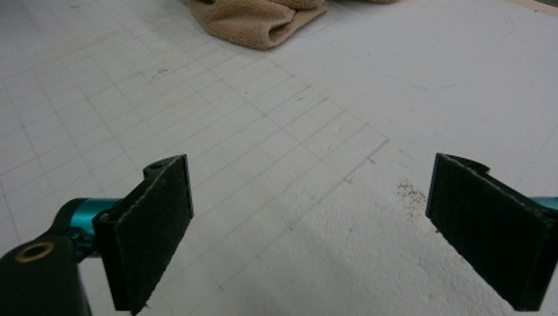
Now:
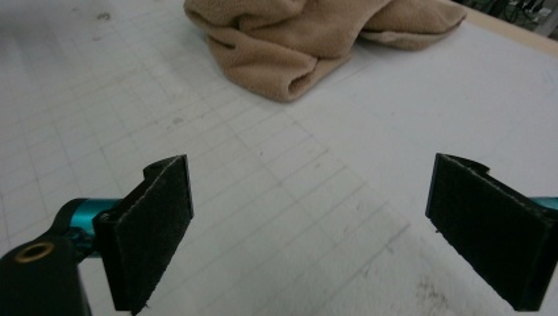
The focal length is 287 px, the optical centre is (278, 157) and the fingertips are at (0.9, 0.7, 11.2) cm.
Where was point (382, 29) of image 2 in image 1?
out of view
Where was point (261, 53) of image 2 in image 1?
[240, 4]
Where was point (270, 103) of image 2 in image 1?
[252, 51]
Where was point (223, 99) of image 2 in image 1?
[205, 51]
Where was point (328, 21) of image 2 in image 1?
out of view
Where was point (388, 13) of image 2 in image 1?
out of view
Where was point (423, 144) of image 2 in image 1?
[397, 77]
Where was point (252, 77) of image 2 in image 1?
[232, 27]
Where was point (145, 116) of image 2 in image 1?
[129, 68]
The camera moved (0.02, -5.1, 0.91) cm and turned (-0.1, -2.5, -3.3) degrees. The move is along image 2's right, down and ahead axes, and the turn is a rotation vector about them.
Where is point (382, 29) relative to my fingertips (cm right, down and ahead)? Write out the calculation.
Same point in image 1: out of view, so can't triangulate
Estimated depth: about 29.4 cm
Right of the camera = (x - centre x) * depth / focal length = (382 - 278) * 29.4 / 287 = 10.7 cm
Down from the camera = (y - centre y) * depth / focal length = (29 - 157) * 29.4 / 287 = -13.1 cm
From the fingertips = (right, down, depth) - fingertips = (10.7, -13.1, 29.4) - (0.9, 0.7, 11.2) = (9.8, -13.8, 18.2) cm
Between the fingers? no
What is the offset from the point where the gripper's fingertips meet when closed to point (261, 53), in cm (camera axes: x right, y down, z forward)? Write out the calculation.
Same point in image 1: (240, 4)
Lens distortion: small
Without the rotation = (240, 4) rotated by (0.1, 2.5, 3.3) degrees = (261, 2)
Disparity in y = 2 - 53 = -51 px
Pixels from centre = 2 - 157 = -155 px
Depth = (focal length * move down - pixels from centre * move ahead) / disparity = (287 * (-5.1) - (-155) * 0.91) / (-51) = (-1463.7 - (-141.05)) / (-51) = -1322.65 / (-51) = 25.9 cm
Right of the camera = (x - centre x) * depth / focal length = (261 - 278) * 25.9 / 287 = -1.5 cm
Down from the camera = (y - centre y) * depth / focal length = (53 - 157) * 25.9 / 287 = -9.4 cm
From the fingertips = (right, down, depth) - fingertips = (-1.5, -9.4, 25.9) - (0.9, 0.7, 11.2) = (-2.4, -10.1, 14.7) cm
Between the fingers? no
